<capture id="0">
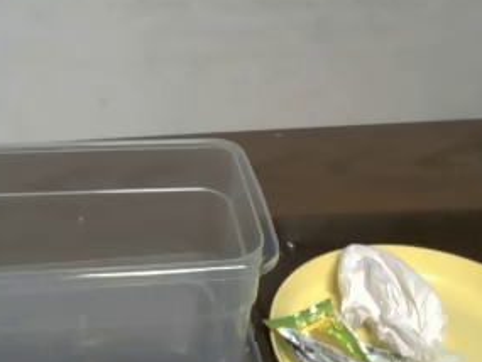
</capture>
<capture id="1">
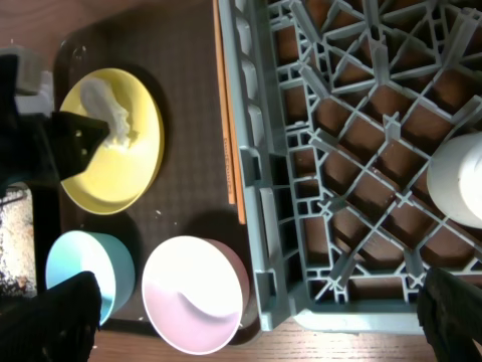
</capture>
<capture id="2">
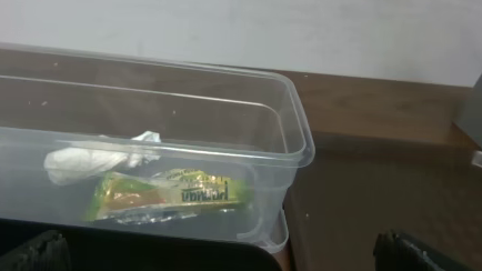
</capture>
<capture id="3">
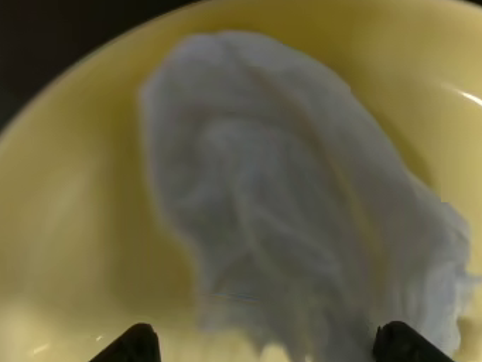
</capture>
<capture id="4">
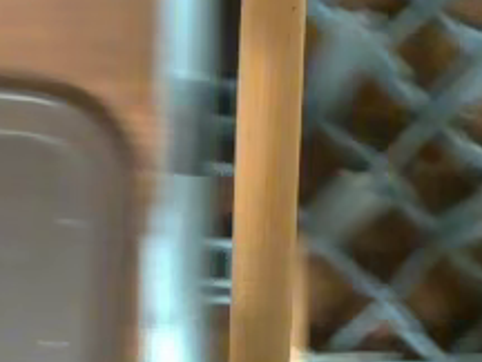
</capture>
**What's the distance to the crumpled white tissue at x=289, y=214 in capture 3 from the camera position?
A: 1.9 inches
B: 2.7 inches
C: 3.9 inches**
C

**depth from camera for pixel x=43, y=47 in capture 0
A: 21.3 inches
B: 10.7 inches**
A

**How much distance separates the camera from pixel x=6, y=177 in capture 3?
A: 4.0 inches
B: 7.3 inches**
A

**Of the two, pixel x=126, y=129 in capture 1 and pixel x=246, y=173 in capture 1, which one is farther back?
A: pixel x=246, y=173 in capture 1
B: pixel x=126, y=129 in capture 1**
B

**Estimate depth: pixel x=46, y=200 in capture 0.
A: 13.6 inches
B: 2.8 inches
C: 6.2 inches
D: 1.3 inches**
A

